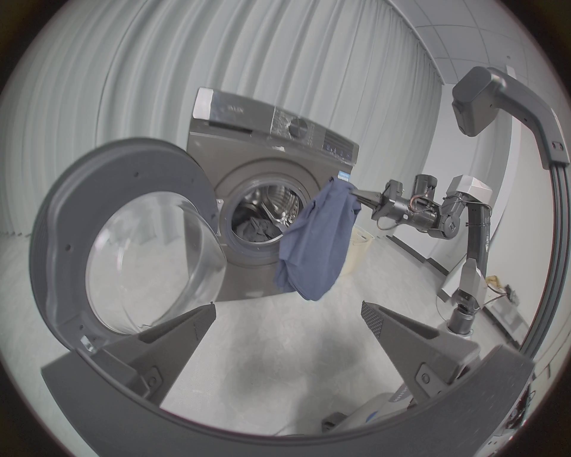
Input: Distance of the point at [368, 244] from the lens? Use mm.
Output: About 1072 millimeters
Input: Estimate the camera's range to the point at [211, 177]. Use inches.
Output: About 15.8 inches
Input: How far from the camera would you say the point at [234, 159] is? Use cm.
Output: About 39.9 centimeters
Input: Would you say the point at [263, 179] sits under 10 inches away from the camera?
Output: Nope
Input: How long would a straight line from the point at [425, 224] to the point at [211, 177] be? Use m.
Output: About 0.562 meters
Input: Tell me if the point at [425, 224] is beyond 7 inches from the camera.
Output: Yep
